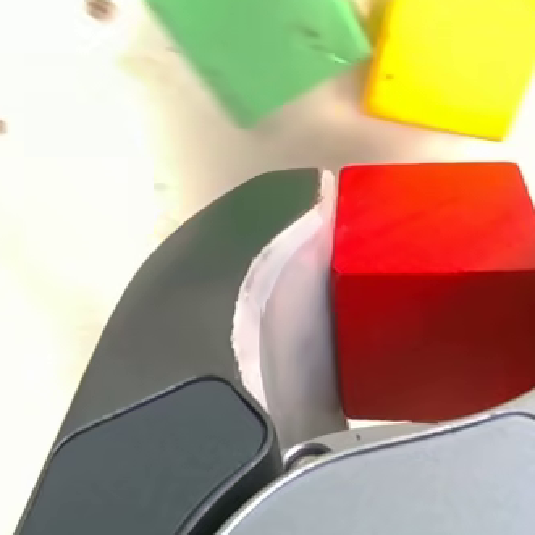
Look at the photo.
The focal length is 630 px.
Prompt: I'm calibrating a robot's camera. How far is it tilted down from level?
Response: 53°

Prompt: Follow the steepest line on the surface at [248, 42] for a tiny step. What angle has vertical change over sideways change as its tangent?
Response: 0°

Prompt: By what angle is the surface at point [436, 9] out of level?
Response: 2°

